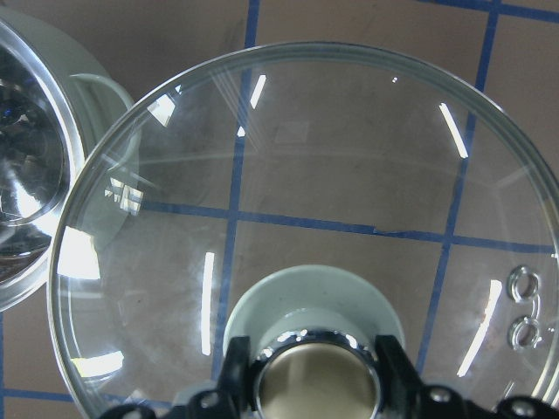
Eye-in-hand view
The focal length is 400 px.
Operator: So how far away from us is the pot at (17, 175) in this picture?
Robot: The depth is 0.373 m.
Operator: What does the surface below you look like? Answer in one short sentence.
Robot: It is a brown surface with a grid of blue lines.
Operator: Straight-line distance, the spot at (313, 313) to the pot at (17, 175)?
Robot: roughly 0.349 m
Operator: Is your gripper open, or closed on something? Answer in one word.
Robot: Closed
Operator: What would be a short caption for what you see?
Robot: Clear glass lid above a blue-lined brown surface
